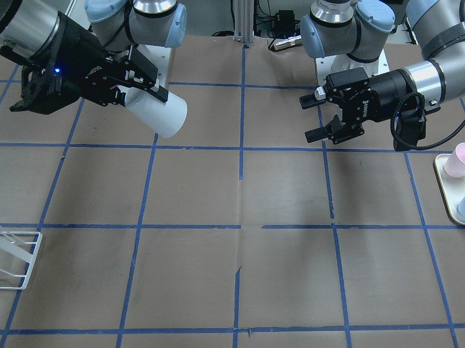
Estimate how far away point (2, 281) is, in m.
0.759
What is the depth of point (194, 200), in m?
0.881
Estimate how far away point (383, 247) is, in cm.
84.1
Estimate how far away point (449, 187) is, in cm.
93.7
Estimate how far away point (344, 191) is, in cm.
91.5
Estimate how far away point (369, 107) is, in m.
0.555
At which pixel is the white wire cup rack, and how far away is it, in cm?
(25, 245), 79.7 cm
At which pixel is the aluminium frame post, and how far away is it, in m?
(243, 9), 1.093 m
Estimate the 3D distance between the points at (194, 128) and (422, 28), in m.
0.650
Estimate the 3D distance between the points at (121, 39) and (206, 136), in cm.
35.6
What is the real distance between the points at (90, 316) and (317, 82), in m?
0.897
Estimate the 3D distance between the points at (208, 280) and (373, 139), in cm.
61.7
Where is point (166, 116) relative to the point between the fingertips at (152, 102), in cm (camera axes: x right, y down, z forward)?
2.7, 2.5, -1.0
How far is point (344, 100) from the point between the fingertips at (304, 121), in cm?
7.7
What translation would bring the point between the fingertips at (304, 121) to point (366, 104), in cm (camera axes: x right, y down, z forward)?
9.9, -2.5, -1.6
